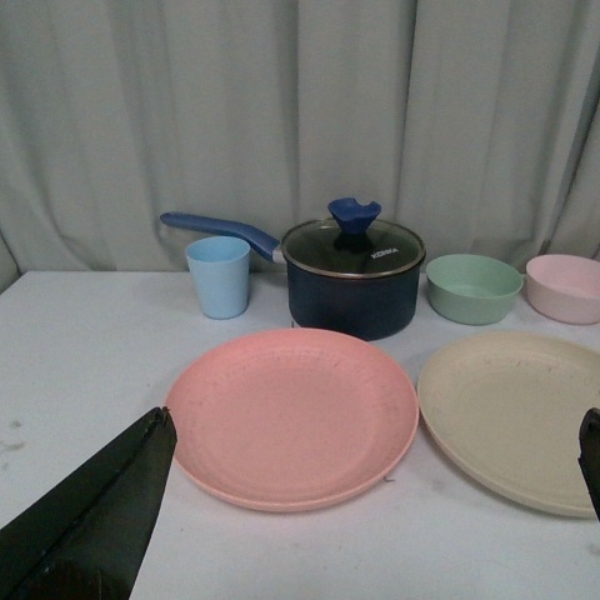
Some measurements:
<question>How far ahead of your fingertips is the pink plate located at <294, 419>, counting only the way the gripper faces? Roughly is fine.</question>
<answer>about 11 in</answer>
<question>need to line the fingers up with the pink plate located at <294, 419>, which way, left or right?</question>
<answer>left</answer>
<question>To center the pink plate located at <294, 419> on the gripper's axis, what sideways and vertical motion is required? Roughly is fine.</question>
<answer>left by 1 in and down by 10 in</answer>
